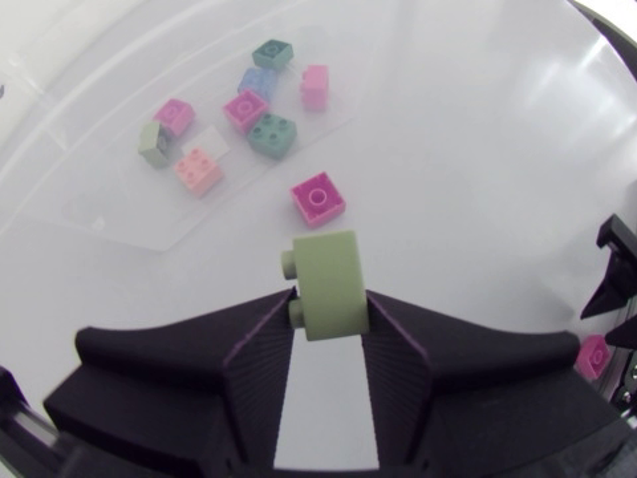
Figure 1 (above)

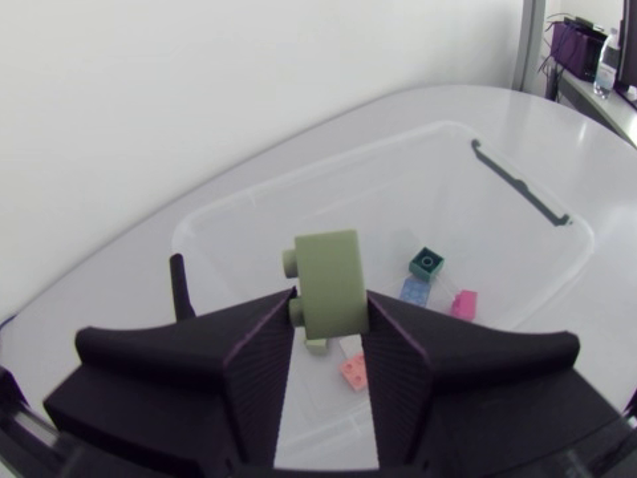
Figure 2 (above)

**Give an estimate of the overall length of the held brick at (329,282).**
~1.3 inches

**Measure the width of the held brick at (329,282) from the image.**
~0.8 inches

